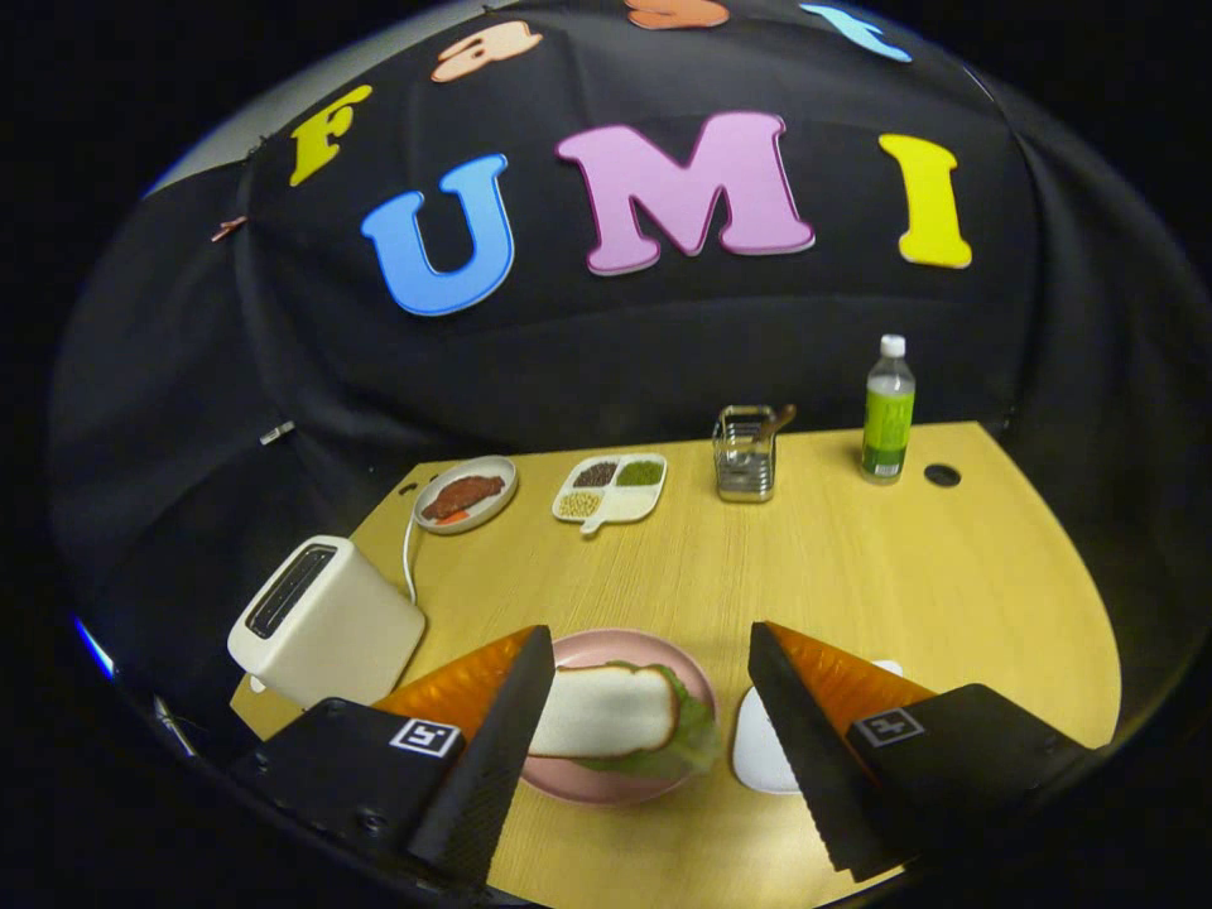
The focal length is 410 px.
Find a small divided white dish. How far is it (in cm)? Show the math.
Position in the image: (609, 503)
Opposite edges: (551, 507), (666, 473)
Span in the image = sqrt((666 - 551)^2 + (507 - 473)^2) = 120 px
Actual span: about 18.0 cm
Depth = focal length * actual span / span in the image = 410 * 18.0 / 120 = 61.5 cm
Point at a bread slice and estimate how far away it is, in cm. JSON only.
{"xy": [609, 717], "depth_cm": 28.9}
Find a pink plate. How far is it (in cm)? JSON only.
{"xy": [570, 652], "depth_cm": 36.0}
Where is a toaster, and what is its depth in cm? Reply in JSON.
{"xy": [328, 629], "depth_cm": 27.9}
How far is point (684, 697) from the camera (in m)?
0.297
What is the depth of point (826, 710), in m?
0.083
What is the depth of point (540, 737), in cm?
28.2
